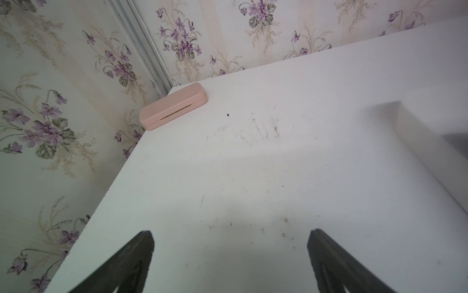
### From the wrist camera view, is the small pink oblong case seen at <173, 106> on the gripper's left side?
yes

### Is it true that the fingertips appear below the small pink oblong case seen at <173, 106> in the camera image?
yes

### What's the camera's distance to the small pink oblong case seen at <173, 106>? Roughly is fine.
372 millimetres

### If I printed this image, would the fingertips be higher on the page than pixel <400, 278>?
yes

